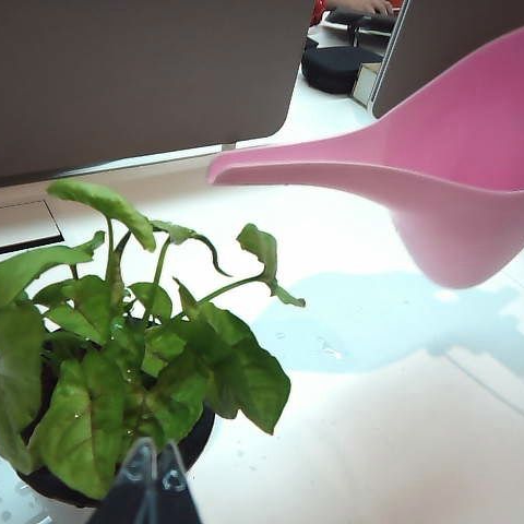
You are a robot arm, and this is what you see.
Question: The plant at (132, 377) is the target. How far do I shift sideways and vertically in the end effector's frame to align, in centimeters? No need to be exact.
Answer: left: 3 cm, down: 8 cm

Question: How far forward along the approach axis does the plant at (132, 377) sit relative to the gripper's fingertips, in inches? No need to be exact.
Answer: roughly 4 in

